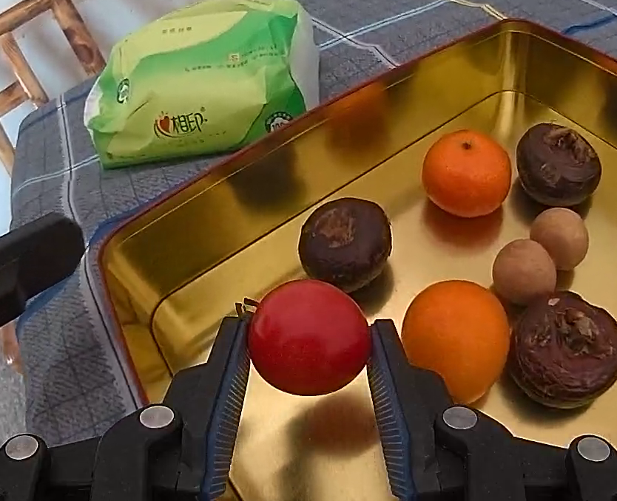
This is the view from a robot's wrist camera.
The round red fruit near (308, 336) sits 11 cm from the camera.
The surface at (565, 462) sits 7 cm from the camera.
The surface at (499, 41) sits 21 cm from the camera.
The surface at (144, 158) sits 25 cm from the camera.
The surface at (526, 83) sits 22 cm from the camera.
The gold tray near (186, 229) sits 18 cm from the camera.
